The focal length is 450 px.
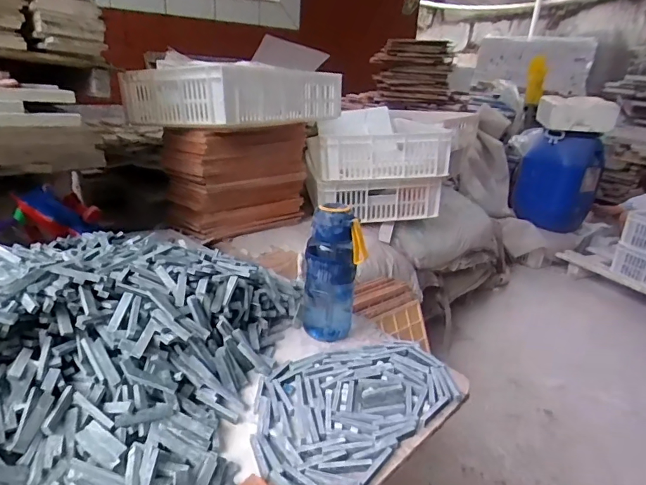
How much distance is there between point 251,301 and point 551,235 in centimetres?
180.8

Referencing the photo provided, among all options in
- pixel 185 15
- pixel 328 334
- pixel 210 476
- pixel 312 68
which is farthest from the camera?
pixel 185 15

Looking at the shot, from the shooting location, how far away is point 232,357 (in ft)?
2.039

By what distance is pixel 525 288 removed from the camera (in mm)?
1888

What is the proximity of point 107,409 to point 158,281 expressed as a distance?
0.638 feet

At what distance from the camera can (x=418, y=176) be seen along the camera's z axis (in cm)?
136.0

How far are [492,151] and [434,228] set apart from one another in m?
1.340

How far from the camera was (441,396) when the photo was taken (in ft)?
1.985

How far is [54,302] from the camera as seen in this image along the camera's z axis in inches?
22.37

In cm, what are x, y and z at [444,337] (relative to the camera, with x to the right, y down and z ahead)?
(40.5, 31.7, 148.5)

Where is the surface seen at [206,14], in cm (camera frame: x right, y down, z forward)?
(-62.5, -122.8, 240.6)

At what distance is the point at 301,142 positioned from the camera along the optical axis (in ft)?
4.199

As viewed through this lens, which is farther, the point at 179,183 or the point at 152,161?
the point at 152,161

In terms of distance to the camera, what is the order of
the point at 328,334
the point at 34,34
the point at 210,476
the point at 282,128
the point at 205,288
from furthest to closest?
the point at 282,128, the point at 34,34, the point at 328,334, the point at 205,288, the point at 210,476

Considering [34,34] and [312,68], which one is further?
[312,68]

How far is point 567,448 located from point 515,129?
1.983 m

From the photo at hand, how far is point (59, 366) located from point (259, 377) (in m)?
0.254

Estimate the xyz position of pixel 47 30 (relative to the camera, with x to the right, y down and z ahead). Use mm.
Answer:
(-510, -391, 828)

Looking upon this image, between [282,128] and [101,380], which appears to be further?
[282,128]

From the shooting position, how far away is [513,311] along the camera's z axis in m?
1.775

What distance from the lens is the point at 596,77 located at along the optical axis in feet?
7.764

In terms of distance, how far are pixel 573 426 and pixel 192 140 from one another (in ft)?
4.028

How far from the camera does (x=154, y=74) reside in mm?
1053
